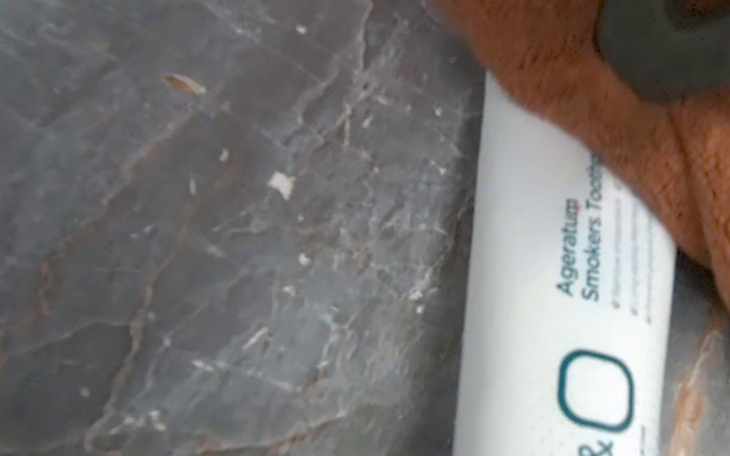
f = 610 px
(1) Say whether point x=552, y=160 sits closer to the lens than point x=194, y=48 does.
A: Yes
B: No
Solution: A
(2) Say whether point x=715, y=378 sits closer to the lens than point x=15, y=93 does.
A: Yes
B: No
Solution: A
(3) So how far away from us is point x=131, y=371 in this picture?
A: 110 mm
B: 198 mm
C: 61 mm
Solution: A
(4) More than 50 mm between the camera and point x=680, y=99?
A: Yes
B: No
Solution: A
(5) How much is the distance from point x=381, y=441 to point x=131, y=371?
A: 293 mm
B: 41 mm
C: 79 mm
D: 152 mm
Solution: B
